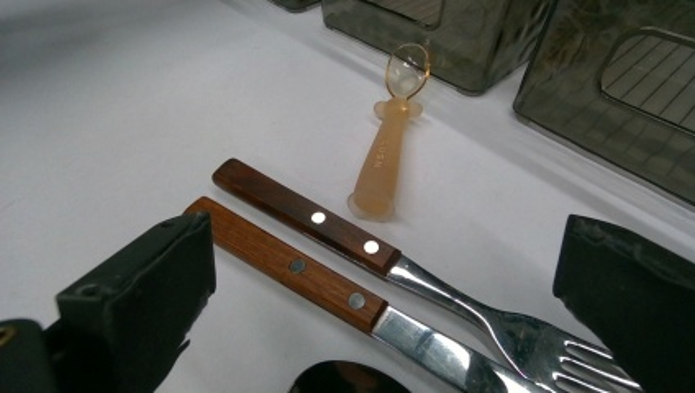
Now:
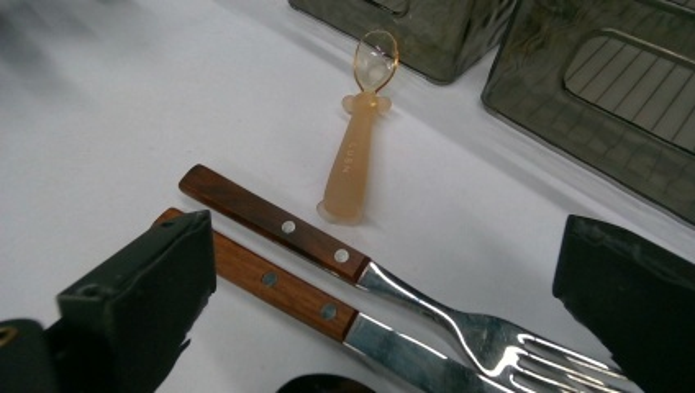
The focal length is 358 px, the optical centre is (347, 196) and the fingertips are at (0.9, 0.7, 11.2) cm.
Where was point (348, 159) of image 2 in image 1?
[380, 156]
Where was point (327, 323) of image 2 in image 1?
[354, 312]
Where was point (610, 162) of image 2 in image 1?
[652, 170]
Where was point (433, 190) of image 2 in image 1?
[465, 192]
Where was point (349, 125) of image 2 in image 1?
[380, 129]
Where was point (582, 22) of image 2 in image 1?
[617, 28]
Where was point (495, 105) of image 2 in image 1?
[528, 114]
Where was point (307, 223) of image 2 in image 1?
[337, 215]
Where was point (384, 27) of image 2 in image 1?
[416, 41]
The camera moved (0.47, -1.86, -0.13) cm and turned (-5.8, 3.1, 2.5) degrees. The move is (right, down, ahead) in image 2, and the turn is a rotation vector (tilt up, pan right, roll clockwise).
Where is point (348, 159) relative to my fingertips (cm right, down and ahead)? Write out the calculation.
Same point in image 1: (380, 156)
Lens distortion: small
With the camera's turn undone = (380, 156) rotated by (5.8, -3.1, -2.5) degrees = (358, 118)
Parallax in y = 118 - 159 = -41 px
Pixels from centre = 118 - 196 = -78 px
Depth = (focal length * move down - pixels from centre * move ahead) / parallax = (358 * (-1.86) - (-78) * (-0.13)) / (-41) = (-665.88 - 10.14) / (-41) = -676.02 / (-41) = 16.5 cm
Right of the camera = (x - centre x) * depth / focal length = (348 - 347) * 16.5 / 358 = 0.0 cm
Down from the camera = (y - centre y) * depth / focal length = (159 - 196) * 16.5 / 358 = -1.7 cm
From the fingertips = (right, down, depth) - fingertips = (0.0, -1.7, 16.5) - (0.9, 0.7, 11.2) = (-0.9, -2.4, 5.3) cm
If I closed now, would that point be between the fingertips? no
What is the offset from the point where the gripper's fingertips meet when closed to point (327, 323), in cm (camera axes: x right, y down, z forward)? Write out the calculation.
Same point in image 1: (354, 312)
Lens distortion: small
With the camera's turn undone = (354, 312) rotated by (5.8, -3.1, -2.5) degrees = (339, 273)
Parallax in y = 273 - 323 = -50 px
Pixels from centre = 273 - 196 = 77 px
Depth = (focal length * move down - pixels from centre * move ahead) / parallax = (358 * (-1.86) - 77 * (-0.13)) / (-50) = (-665.88 - (-10.01)) / (-50) = -655.87 / (-50) = 13.1 cm
Right of the camera = (x - centre x) * depth / focal length = (327 - 347) * 13.1 / 358 = -0.7 cm
Down from the camera = (y - centre y) * depth / focal length = (323 - 196) * 13.1 / 358 = 4.6 cm
From the fingertips = (right, down, depth) - fingertips = (-0.7, 4.6, 13.1) - (0.9, 0.7, 11.2) = (-1.6, 3.9, 1.9) cm
If I closed now, would that point be between the fingertips? no
